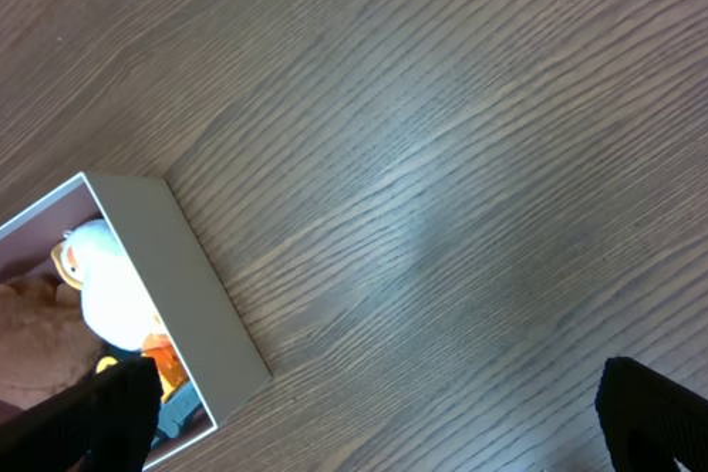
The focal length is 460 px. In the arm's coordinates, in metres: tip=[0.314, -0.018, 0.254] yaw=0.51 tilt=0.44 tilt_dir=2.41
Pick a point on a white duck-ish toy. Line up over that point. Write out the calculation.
White duck-ish toy: at (113, 302)
Where the gripper would land: (423, 254)
Gap right in the image ~ -0.214 m
Gap up in the image ~ -0.033 m
Image right, in the arm's axes = (cos(yaw), sin(yaw)) = (cos(0.51), sin(0.51)) = (0.873, 0.488)
Image up, in the arm's axes = (-sin(yaw), cos(yaw)) = (-0.488, 0.873)
Move = gap right * image right + gap up * image up = -0.214 * (0.873, 0.488) + (-0.033) * (-0.488, 0.873) = (-0.171, -0.133) m
New position = tip + move = (0.314, -0.018) + (-0.171, -0.133) = (0.143, -0.151) m
Length of the move = sqrt((-0.171)**2 + (-0.133)**2) = 0.217 m
Already lined up (within 0.02 m)? 0.217 >= 0.02, so no
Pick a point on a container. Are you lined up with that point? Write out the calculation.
Container: at (198, 302)
Where the gripper would land: (423, 254)
Gap right in the image ~ -0.165 m
Gap up in the image ~ -0.036 m
Image right, in the arm's axes = (cos(yaw), sin(yaw)) = (cos(0.51), sin(0.51)) = (0.873, 0.488)
Image up, in the arm's axes = (-sin(yaw), cos(yaw)) = (-0.488, 0.873)
Move = gap right * image right + gap up * image up = -0.165 * (0.873, 0.488) + (-0.036) * (-0.488, 0.873) = (-0.126, -0.112) m
New position = tip + move = (0.314, -0.018) + (-0.126, -0.112) = (0.188, -0.130) m
Length of the move = sqrt((-0.126)**2 + (-0.112)**2) = 0.169 m
Lined up (within 0.02 m)? 0.169 >= 0.02, so no
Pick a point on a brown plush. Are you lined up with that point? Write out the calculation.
Brown plush: at (13, 344)
Where the gripper would land: (423, 254)
Gap right in the image ~ -0.287 m
Gap up in the image ~ -0.064 m
Image right, in the arm's axes = (cos(yaw), sin(yaw)) = (cos(0.51), sin(0.51)) = (0.873, 0.488)
Image up, in the arm's axes = (-sin(yaw), cos(yaw)) = (-0.488, 0.873)
Move = gap right * image right + gap up * image up = -0.287 * (0.873, 0.488) + (-0.064) * (-0.488, 0.873) = (-0.219, -0.196) m
New position = tip + move = (0.314, -0.018) + (-0.219, -0.196) = (0.095, -0.214) m
Length of the move = sqrt((-0.219)**2 + (-0.196)**2) = 0.294 m
Lined up (within 0.02 m)? 0.294 >= 0.02, so no
